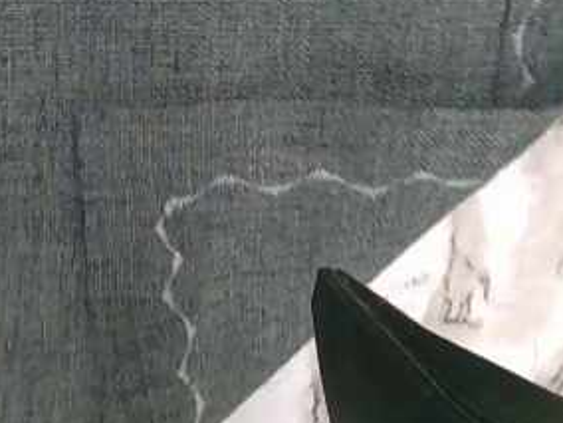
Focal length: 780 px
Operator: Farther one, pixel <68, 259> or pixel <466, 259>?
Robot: pixel <466, 259>
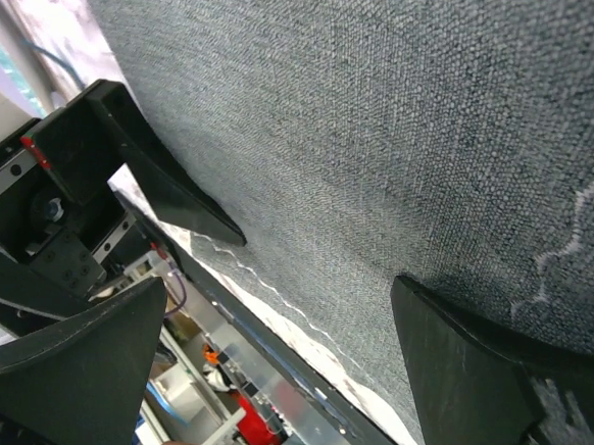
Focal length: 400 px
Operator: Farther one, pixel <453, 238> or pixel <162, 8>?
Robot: pixel <162, 8>
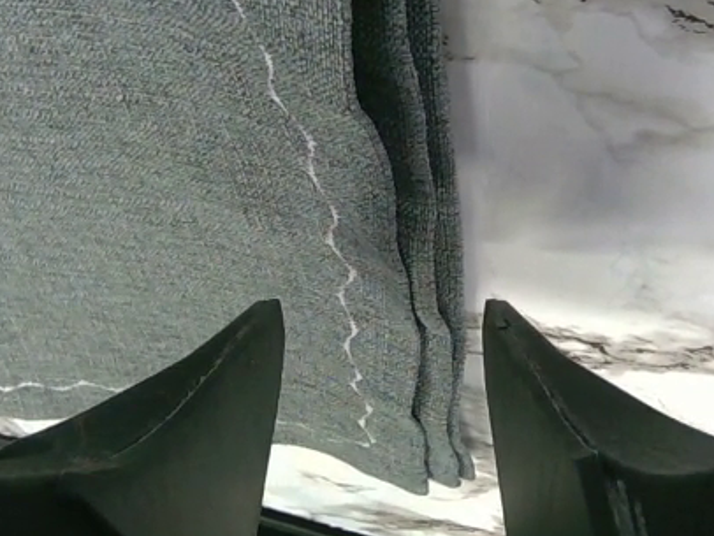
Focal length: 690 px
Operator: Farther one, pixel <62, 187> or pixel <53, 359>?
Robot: pixel <53, 359>
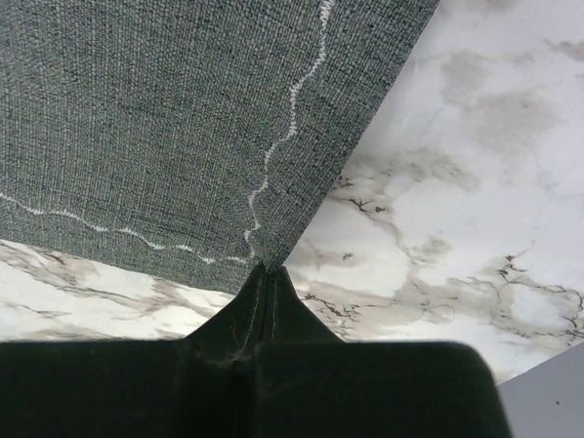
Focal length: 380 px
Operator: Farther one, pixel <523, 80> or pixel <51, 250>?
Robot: pixel <51, 250>
